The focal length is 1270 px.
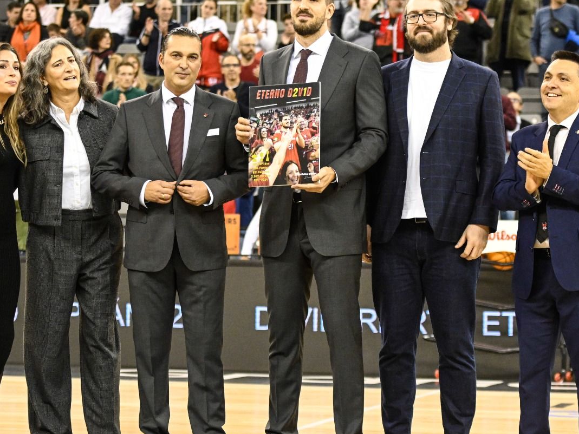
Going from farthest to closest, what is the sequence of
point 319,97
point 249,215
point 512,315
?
point 249,215
point 512,315
point 319,97

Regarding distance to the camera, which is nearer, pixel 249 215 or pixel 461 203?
pixel 461 203

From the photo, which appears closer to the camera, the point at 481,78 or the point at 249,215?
the point at 481,78

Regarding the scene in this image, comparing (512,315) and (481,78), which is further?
(512,315)

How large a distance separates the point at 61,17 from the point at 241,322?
788cm

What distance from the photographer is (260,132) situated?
19.8 ft

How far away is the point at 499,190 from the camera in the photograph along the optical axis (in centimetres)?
615

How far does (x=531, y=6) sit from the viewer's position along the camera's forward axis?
15099mm

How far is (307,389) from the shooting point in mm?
10262

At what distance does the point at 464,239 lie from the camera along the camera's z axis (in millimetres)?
6073

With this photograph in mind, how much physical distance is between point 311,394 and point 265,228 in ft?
13.1

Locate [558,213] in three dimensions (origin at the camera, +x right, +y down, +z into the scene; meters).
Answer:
(1.29, -0.02, 6.10)

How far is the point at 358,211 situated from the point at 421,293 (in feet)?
1.74

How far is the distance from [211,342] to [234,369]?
5323mm

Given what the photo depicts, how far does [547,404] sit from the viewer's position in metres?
6.22

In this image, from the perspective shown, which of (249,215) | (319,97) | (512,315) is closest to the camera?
(319,97)

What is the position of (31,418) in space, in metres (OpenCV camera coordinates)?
(-1.30, 1.02, 6.42)

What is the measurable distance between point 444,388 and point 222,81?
9.43m

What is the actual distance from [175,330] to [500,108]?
6.08 metres

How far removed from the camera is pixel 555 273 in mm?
6044

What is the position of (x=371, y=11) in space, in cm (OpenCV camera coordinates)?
(99, -249, 1534)

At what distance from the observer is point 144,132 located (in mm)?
6351

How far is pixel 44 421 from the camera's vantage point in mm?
6389
